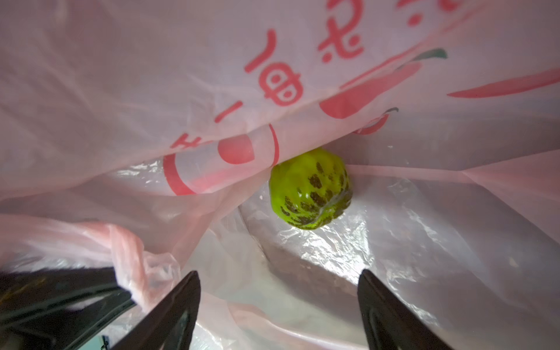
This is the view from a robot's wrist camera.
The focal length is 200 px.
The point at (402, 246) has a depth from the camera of 18.8 cm.
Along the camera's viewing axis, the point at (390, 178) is 19.6 cm out.
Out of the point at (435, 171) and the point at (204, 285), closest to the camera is the point at (435, 171).
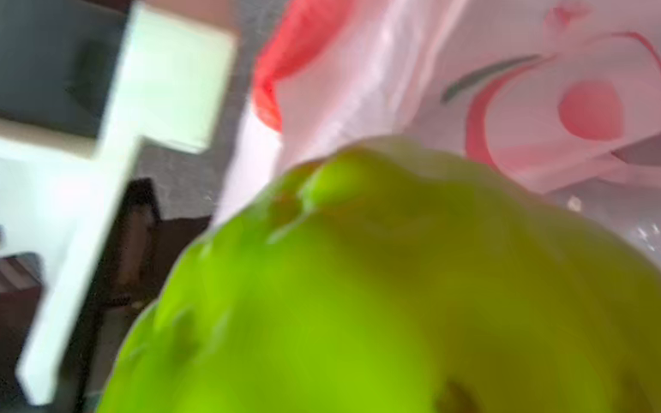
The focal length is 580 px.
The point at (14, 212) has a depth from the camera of 14.4 cm.
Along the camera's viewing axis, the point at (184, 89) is 12.5 cm out.
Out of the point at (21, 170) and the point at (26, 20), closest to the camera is the point at (26, 20).
